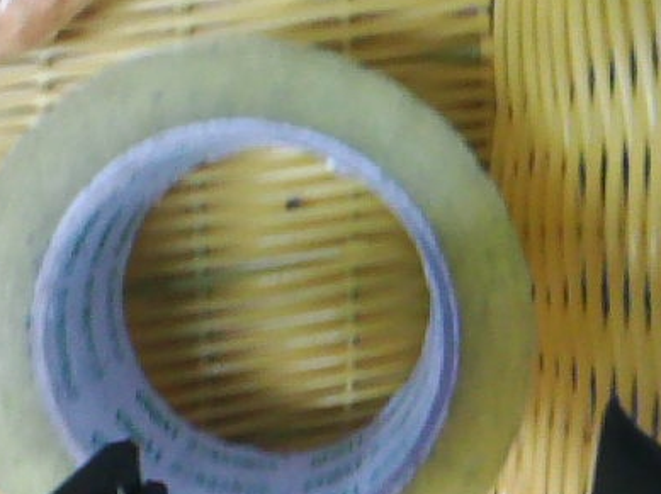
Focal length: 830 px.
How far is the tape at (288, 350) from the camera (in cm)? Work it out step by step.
Real size ≈ 11.2 cm
Edge pixels: (11, 156), (486, 490)
Size in the image = sqrt((486 - 11)^2 + (490 - 156)^2) = 581 px
Depth = focal length * real size / size in the image = 830 * 11.2 / 581 = 16.0 cm
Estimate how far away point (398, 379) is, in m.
0.216
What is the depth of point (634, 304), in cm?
16.4
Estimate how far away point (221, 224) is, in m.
0.214
